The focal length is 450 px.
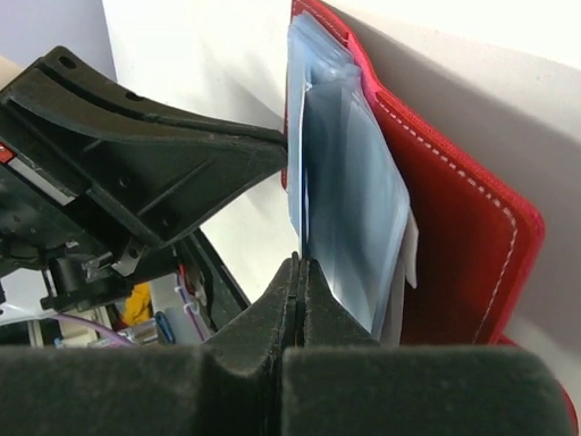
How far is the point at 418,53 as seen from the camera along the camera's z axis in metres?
0.142

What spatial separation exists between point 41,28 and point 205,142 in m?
0.535

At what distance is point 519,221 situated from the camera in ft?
0.311

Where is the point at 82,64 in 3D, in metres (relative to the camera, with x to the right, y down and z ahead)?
(-0.102, -0.076, 0.224)

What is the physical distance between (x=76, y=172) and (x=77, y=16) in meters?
0.517

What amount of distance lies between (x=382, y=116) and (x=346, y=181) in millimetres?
23

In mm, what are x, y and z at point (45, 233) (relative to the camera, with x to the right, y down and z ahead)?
(-125, 8, 236)

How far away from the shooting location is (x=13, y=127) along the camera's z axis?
0.194 metres

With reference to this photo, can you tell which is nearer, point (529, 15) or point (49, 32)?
point (529, 15)

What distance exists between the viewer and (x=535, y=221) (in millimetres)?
93

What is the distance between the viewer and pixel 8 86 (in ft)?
0.638

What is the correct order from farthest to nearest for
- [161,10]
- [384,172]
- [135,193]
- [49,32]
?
1. [49,32]
2. [161,10]
3. [135,193]
4. [384,172]

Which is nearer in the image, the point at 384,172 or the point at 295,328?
the point at 295,328

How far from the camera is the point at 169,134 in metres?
0.211

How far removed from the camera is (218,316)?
48.5 centimetres

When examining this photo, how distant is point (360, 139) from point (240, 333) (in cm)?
6.9

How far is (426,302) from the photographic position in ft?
0.442

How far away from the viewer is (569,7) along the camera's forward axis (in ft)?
0.321

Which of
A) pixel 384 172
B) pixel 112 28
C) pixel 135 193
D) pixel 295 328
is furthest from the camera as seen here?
pixel 112 28

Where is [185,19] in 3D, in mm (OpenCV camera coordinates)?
(-76, -145, 326)

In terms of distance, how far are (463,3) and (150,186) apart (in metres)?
0.167

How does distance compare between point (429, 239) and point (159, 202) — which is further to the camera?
point (159, 202)

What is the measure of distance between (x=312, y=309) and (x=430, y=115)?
83 mm
